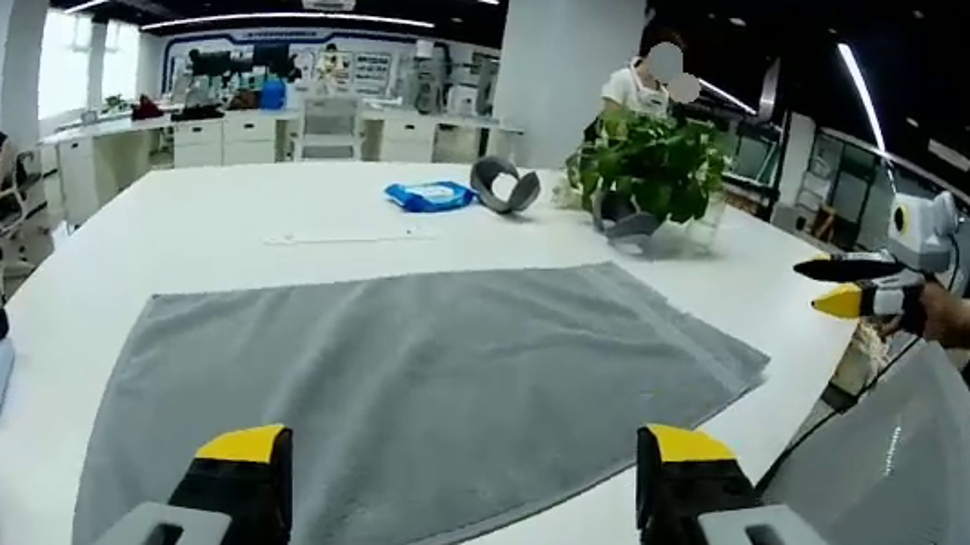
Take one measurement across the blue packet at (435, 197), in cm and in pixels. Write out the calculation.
Physical span ≈ 18.6 cm
Opposite edges: (389, 197), (475, 197)
Span in pixels = 475 − 389 = 86 px
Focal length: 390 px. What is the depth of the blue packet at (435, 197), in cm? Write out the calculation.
Distance from the camera = focal length × physical span / span in pixels = 390 × 18.6 / 86 = 84.3 cm
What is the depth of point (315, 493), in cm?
20.2
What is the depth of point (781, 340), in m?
0.462
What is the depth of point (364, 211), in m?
0.714
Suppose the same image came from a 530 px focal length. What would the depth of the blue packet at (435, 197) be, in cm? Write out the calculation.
Distance from the camera = focal length × physical span / span in pixels = 530 × 18.6 / 86 = 114.6 cm
